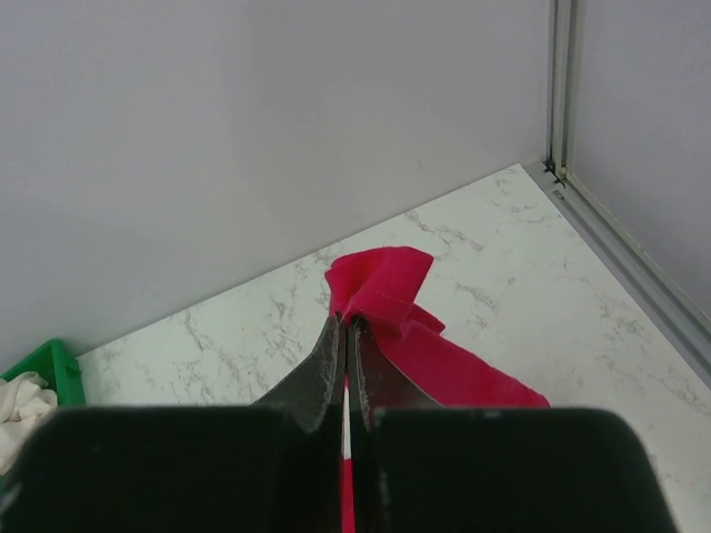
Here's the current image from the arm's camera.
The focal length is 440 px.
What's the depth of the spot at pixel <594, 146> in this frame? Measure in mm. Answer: 606
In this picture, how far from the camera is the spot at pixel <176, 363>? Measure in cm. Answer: 70.3
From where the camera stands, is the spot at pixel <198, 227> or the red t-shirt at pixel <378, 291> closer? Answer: red t-shirt at pixel <378, 291>
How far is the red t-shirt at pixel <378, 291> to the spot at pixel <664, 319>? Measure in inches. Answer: 20.7
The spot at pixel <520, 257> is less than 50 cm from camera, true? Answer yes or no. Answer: no
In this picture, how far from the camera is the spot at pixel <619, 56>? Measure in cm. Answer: 48.4
